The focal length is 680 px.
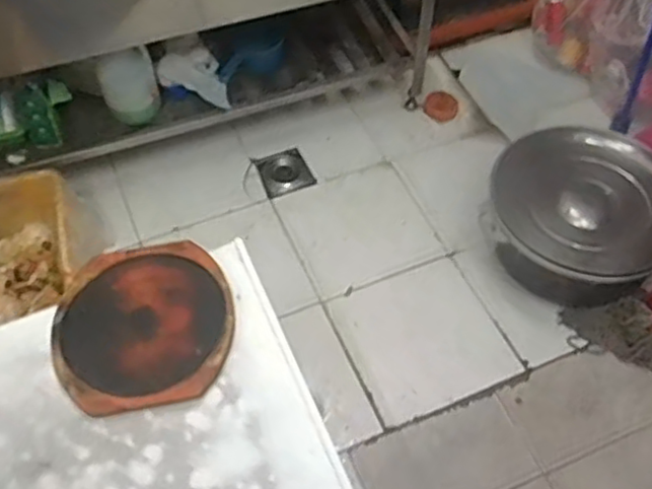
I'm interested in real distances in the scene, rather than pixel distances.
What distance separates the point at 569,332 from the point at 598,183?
388mm

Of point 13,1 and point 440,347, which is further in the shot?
point 13,1

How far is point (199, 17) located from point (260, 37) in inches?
17.71

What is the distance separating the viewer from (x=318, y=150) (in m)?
2.21

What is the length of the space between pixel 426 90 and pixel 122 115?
91.5 centimetres

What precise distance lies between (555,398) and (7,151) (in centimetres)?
159.8

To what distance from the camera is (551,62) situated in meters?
2.16

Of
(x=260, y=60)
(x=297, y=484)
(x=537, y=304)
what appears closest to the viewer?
(x=297, y=484)

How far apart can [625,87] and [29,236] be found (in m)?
1.84

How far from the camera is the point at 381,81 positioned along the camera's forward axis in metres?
2.11

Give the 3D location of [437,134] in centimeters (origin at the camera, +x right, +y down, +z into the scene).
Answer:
(35.7, -35.2, 216.7)

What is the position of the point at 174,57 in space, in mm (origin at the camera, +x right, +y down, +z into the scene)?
(-417, -517, 1898)

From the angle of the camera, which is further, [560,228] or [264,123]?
[264,123]

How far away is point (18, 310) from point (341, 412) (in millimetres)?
859

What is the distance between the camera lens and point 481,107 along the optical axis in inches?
84.96

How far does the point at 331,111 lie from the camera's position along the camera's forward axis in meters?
2.15

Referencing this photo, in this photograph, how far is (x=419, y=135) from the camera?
2178 millimetres

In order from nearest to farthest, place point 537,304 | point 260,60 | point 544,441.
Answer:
point 544,441
point 537,304
point 260,60

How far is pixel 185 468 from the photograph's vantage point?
746 millimetres

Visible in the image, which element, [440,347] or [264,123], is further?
[264,123]

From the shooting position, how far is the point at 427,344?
1.73 m

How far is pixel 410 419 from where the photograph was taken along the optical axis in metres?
1.64

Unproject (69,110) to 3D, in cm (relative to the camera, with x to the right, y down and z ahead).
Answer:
(-71.7, -37.6, 192.6)
